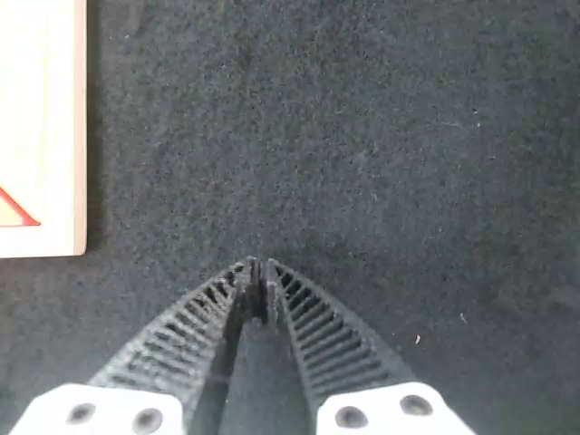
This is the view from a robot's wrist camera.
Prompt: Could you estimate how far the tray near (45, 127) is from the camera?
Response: 0.142 metres

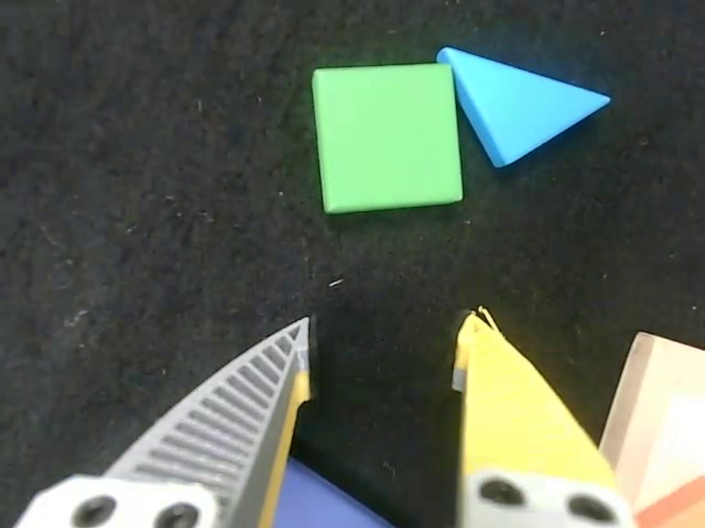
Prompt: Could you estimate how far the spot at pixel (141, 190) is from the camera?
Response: 0.131 metres

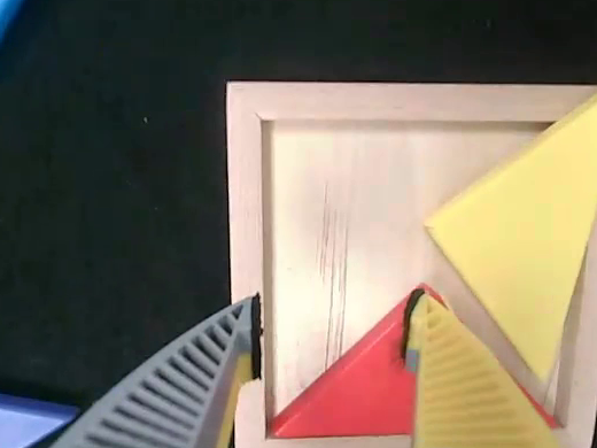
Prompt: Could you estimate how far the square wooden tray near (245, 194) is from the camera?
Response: 0.150 metres

